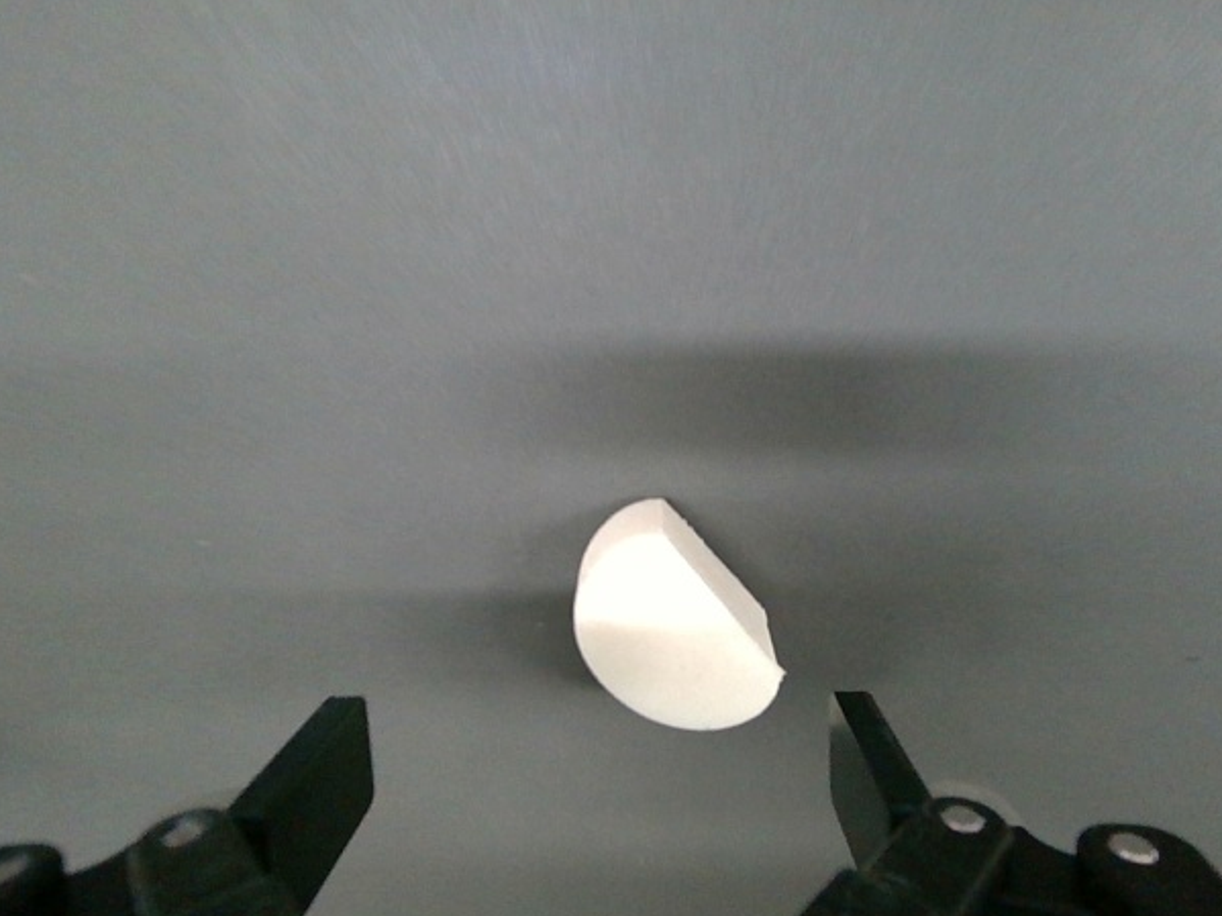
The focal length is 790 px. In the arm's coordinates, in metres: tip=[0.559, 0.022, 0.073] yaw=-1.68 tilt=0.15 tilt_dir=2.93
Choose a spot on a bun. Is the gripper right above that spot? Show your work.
Bun: pixel (676, 617)
Spot straight below the gripper: (615, 649)
Gap right in the image ≈ 0.016 m
Gap up in the image ≈ 0.010 m
Image right, in the arm's axes = (cos(yaw), sin(yaw)) = (cos(-1.68), sin(-1.68)) = (-0.109, -0.994)
Image up, in the arm's axes = (-sin(yaw), cos(yaw)) = (0.994, -0.109)
Move = gap right * image right + gap up * image up = 0.016 * (-0.109, -0.994) + 0.010 * (0.994, -0.109) = (0.008, -0.017) m
Goal = tip + move = (0.559, 0.022) + (0.008, -0.017) = (0.567, 0.005) m
Distance to move = sqrt(0.008^2 + (-0.017)^2) = 0.019 m
Lined up (within 0.02 m)? 0.019 < 0.02, so yes
